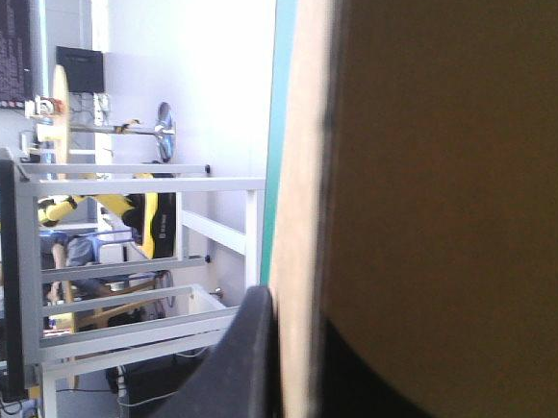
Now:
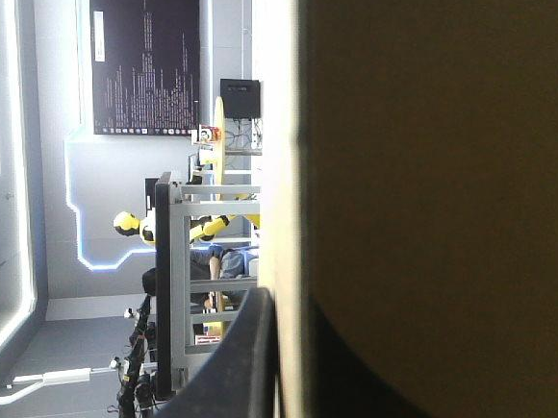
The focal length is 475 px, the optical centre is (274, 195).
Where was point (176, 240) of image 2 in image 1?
[24, 225]
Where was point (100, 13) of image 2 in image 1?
out of view
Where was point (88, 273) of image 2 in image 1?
out of view
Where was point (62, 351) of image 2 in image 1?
out of view
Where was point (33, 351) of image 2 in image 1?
out of view
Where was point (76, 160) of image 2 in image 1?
out of view
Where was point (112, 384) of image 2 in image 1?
out of view
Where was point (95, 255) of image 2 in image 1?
out of view
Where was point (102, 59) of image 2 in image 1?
out of view
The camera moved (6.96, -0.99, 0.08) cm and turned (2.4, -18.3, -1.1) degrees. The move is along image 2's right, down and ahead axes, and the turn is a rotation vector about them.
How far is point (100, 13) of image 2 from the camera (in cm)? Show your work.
Same point in image 1: out of view, so can't triangulate
Estimated depth ≈ 500.6 cm
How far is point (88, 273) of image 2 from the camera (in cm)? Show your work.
Same point in image 1: out of view, so can't triangulate
Estimated depth ≈ 520.8 cm
